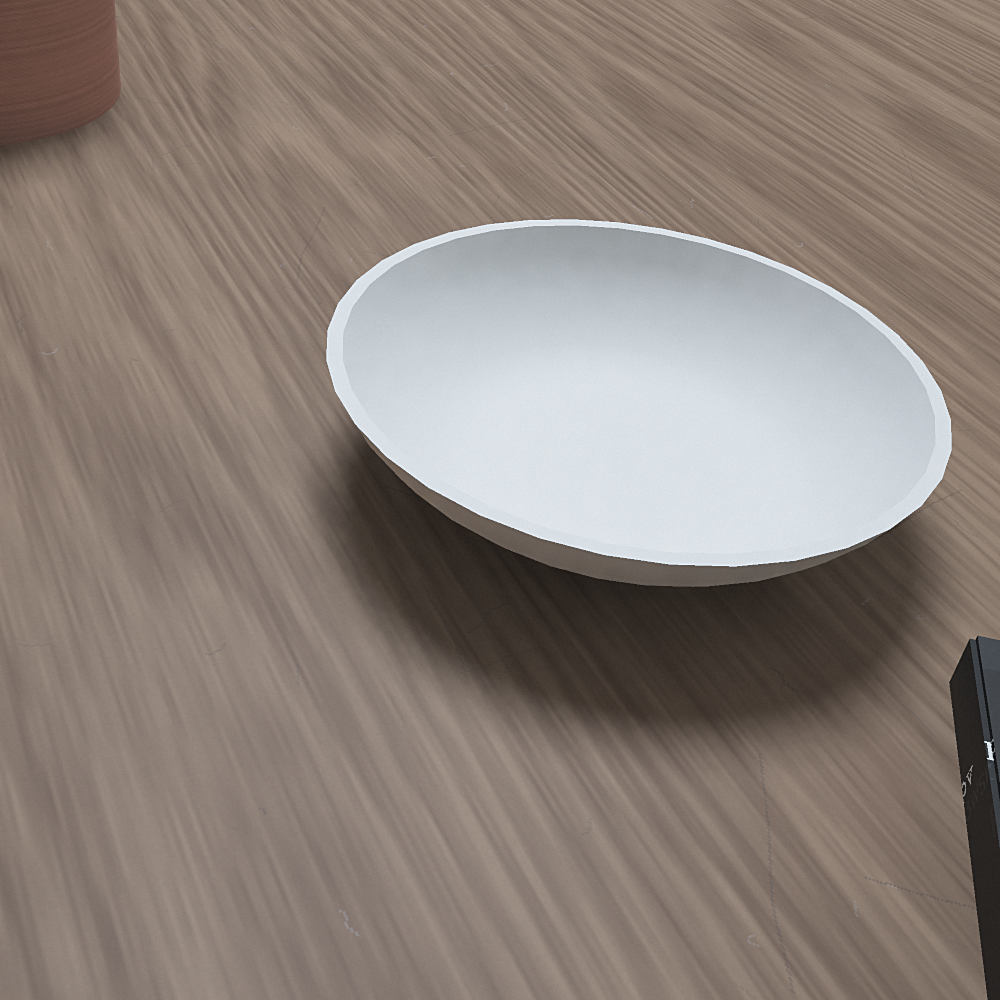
Looking through the camera, the bowl @ 637,401 is about 11.0 inches away.
Between the spot at 541,498 and the spot at 3,860, the one closer to the camera is the spot at 3,860.
In camera coordinates, the spot at 123,630 has a depth of 8.4 inches.
When the spot at 579,469 and the spot at 364,418 are compared by camera distance, the farther is the spot at 579,469.
The z-distance from the camera to the spot at 751,627 is 9.1 inches.
The range from the camera to the spot at 224,491 is 9.6 inches.
Measured point to point, the bowl @ 637,401 and the spot at 751,627 are 2.6 inches apart.
